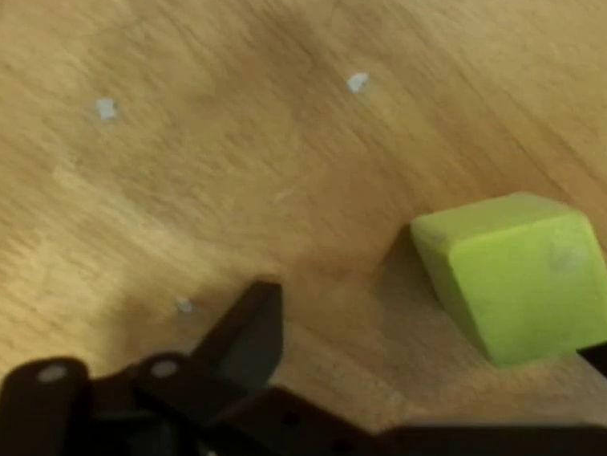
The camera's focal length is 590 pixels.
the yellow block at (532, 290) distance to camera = 11.8 cm
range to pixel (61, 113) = 14.6 cm
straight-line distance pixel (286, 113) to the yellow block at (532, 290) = 7.1 cm
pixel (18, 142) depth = 14.7 cm
